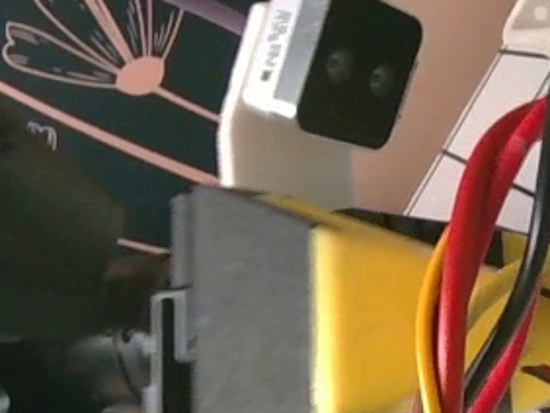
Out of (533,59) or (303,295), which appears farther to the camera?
(533,59)

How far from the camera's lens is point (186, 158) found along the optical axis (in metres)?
0.715

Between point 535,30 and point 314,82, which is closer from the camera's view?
point 314,82

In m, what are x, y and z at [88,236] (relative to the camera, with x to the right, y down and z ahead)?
(-0.055, 0.009, 0.246)

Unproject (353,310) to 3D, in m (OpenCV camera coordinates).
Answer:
(0.014, 0.018, 0.131)

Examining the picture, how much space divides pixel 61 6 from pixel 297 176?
0.506 meters

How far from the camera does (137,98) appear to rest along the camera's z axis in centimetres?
69.8

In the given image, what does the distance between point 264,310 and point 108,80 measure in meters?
0.581

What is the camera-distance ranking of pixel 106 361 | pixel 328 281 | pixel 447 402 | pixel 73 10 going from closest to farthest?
1. pixel 447 402
2. pixel 328 281
3. pixel 106 361
4. pixel 73 10

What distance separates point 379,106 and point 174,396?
103mm

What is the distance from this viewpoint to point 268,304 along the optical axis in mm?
141

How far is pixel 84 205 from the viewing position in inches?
9.75

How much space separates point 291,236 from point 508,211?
0.408 m

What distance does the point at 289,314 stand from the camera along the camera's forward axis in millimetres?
137

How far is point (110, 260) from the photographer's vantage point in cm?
25.2

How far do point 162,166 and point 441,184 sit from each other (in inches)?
9.83

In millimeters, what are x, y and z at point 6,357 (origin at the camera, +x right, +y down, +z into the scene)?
(-88, 51, 274)

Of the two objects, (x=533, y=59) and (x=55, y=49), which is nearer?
(x=533, y=59)

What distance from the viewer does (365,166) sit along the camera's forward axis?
73.4 cm

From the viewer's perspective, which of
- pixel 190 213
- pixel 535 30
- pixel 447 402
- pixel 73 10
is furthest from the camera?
pixel 73 10

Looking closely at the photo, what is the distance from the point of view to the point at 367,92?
0.220 m

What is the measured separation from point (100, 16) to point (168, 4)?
0.185 ft

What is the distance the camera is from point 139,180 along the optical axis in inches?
28.09
